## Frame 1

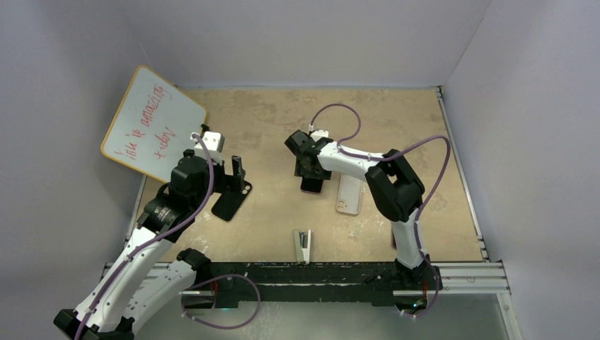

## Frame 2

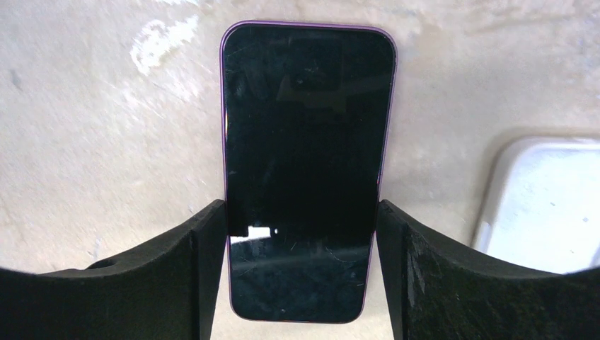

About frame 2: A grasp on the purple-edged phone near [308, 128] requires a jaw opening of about 0.072 m.
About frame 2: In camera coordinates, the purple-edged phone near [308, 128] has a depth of 0.134 m.
